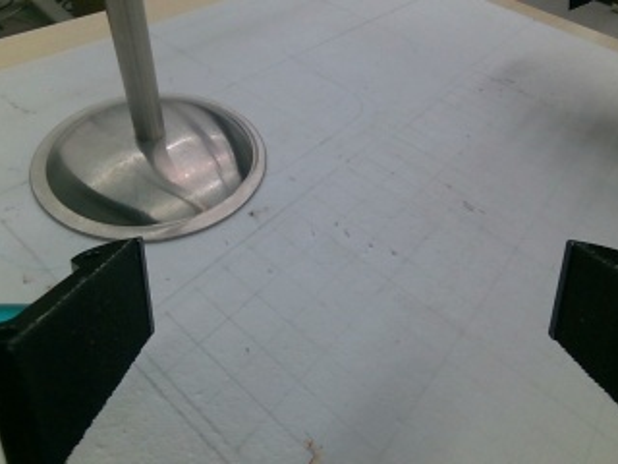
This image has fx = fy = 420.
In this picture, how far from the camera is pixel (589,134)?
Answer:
14.5 inches
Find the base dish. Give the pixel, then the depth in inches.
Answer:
(149,174), 10.3 inches
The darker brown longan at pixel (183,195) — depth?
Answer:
I don't see a darker brown longan.
